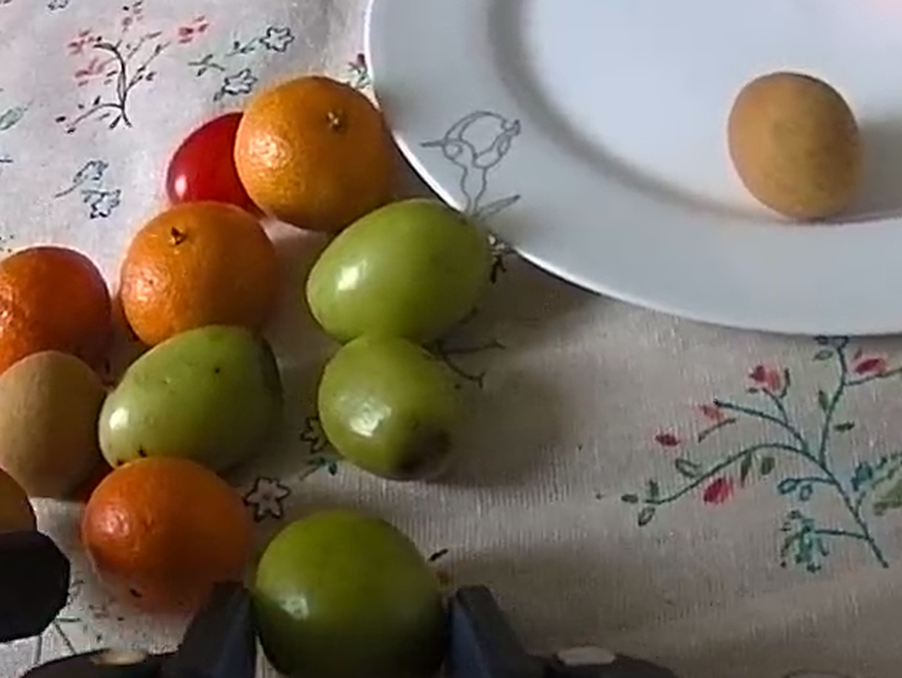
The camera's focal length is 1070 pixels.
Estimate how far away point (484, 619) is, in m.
0.12
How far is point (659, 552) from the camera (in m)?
0.17
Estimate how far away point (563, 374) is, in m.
0.19
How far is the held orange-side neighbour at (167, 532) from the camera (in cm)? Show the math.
Real size: about 2.7 cm
Endpoints: (119, 592), (216, 475)
Apparent size = sqrt((216 - 119)^2 + (592 - 475)^2) = 152 px
Depth = focal length * real size / apparent size = 1070 * 2.7 / 152 = 19.0 cm
